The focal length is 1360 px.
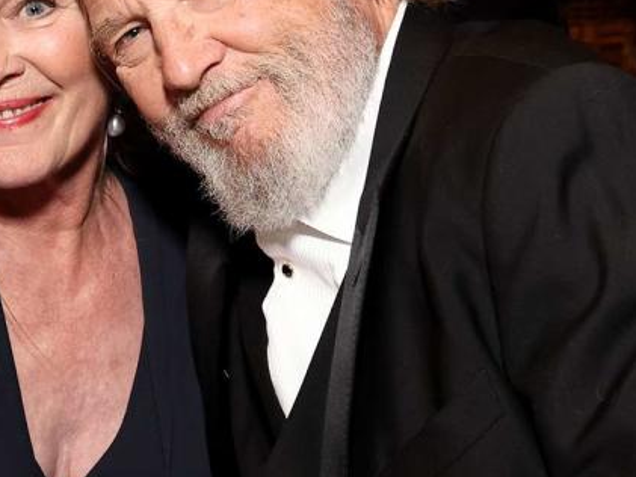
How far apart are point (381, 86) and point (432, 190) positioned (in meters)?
0.32

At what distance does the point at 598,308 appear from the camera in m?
1.19

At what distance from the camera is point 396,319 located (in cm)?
141

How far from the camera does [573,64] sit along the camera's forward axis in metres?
1.29

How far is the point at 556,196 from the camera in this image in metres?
1.23

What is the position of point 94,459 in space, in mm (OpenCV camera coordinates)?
(-332, 330, 1996)

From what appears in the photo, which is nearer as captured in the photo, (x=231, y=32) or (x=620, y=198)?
(x=620, y=198)

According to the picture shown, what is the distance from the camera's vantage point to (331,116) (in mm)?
1617

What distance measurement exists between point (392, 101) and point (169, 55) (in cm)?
30

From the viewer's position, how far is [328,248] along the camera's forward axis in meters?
1.72

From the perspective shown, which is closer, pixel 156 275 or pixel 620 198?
pixel 620 198

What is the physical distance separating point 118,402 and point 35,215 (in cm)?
31

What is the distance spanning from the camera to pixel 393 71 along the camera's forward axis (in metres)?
1.50

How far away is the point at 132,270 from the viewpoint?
2.13m

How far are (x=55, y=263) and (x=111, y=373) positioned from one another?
0.63 feet

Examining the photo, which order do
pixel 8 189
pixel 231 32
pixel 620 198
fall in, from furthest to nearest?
pixel 8 189, pixel 231 32, pixel 620 198

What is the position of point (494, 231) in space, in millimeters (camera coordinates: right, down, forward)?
(160, -6, 1262)

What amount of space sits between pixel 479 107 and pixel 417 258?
16 centimetres

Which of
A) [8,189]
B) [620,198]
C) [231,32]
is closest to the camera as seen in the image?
[620,198]

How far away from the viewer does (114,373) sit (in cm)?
205

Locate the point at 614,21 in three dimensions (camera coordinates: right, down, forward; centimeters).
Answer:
(199, -147, 945)

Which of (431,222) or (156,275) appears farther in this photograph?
(156,275)

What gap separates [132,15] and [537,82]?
59 centimetres
